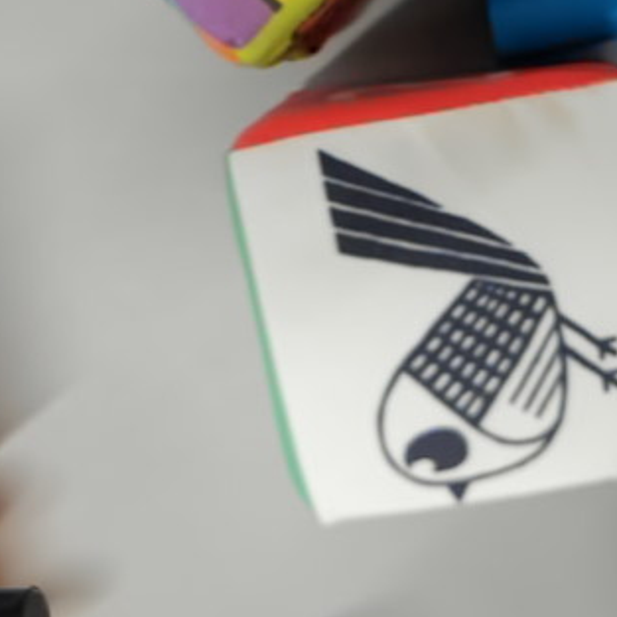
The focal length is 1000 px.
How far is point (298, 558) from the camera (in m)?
0.291
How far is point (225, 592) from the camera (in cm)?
29.5
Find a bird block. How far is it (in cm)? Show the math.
Position in the image: (456, 239)
Edge pixels: (438, 83), (494, 497)
Size in pixels = sqrt((494 - 438)^2 + (497 - 83)^2) = 418 px
Physical size ≈ 8.1 cm
Depth = focal length * physical size / size in pixels = 1000 * 8.1 / 418 = 19.4 cm
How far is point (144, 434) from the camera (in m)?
0.280
